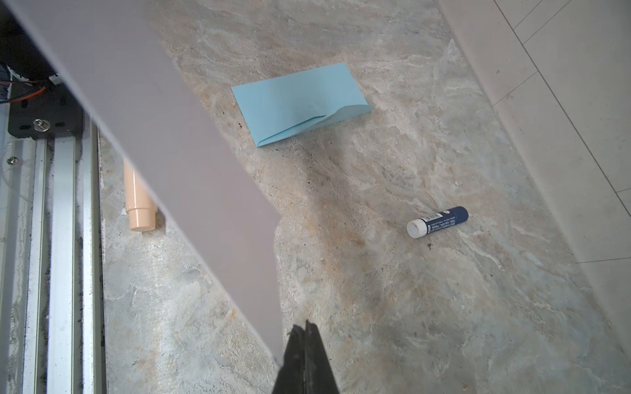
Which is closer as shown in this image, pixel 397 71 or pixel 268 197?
pixel 268 197

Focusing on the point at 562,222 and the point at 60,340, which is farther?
the point at 562,222

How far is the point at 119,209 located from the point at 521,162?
2.270 ft

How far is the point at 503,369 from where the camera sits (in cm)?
31.2

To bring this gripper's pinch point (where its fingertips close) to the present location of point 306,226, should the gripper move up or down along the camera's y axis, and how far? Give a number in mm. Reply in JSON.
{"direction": "up", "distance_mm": 31}

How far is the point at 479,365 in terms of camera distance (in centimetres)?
30.7

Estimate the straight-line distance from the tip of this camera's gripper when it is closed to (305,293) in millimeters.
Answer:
203

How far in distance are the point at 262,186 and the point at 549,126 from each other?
1.795 feet

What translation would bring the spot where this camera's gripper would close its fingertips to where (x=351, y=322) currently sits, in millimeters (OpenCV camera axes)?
(63, 86, 197)

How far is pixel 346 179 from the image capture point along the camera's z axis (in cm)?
35.3

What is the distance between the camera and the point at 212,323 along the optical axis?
0.860ft

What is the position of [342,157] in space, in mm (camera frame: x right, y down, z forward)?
(63, -84, 363)

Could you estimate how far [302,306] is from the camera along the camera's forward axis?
28.5cm

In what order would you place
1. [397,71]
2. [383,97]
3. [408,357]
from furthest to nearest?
[397,71] → [383,97] → [408,357]

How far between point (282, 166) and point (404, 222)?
210 millimetres

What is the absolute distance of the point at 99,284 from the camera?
25.9cm

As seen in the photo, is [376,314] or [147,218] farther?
[376,314]

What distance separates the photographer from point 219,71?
1.203ft

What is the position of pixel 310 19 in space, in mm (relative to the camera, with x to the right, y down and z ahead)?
(12, -362, 443)

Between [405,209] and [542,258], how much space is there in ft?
0.863

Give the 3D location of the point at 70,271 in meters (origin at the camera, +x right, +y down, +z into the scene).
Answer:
(-0.265, 0.062, 0.251)

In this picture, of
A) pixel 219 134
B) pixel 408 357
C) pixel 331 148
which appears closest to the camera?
pixel 408 357

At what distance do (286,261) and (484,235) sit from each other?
13.28 inches

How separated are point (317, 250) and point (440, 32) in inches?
22.39

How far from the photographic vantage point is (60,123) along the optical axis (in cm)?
28.6

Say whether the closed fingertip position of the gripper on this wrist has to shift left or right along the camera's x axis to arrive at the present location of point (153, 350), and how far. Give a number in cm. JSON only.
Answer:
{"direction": "left", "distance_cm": 16.5}

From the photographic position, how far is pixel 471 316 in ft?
1.069
